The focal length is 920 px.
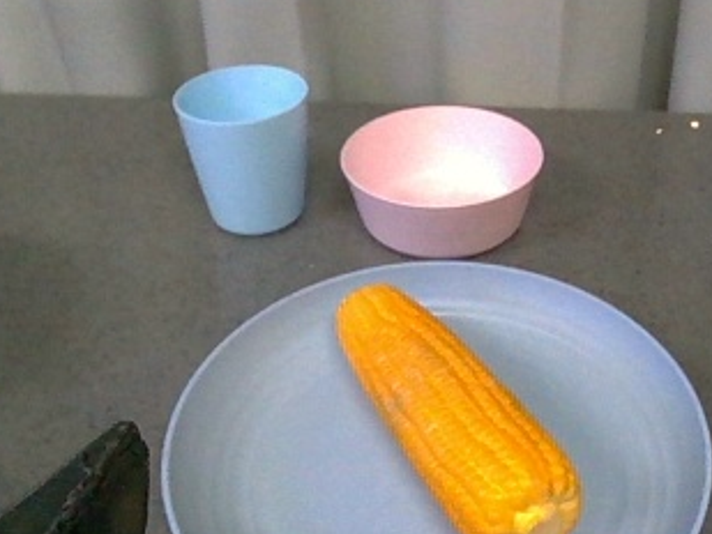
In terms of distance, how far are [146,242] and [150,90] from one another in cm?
22.9

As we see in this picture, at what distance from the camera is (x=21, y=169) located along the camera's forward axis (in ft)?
2.153

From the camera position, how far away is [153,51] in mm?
745

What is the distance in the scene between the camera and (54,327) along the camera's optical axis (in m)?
0.509

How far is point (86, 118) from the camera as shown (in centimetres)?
71.7

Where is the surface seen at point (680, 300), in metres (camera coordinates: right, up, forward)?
(0.178, -0.018, 0.490)

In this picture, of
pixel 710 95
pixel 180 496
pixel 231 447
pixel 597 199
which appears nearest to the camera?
pixel 180 496

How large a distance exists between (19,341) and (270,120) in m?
0.177

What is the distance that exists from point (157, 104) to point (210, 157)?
220mm

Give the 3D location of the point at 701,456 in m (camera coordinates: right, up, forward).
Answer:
(0.140, -0.077, 0.362)

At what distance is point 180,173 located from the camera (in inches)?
25.13

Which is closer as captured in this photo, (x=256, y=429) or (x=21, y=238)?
(x=256, y=429)

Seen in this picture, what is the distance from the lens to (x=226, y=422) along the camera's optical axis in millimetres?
416

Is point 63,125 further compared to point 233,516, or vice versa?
point 63,125

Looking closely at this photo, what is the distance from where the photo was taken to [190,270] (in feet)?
1.790

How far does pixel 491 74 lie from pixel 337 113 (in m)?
0.122

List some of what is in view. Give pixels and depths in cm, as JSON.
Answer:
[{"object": "corn", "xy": [459, 420], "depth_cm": 35.8}]

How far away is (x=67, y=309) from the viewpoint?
0.522m
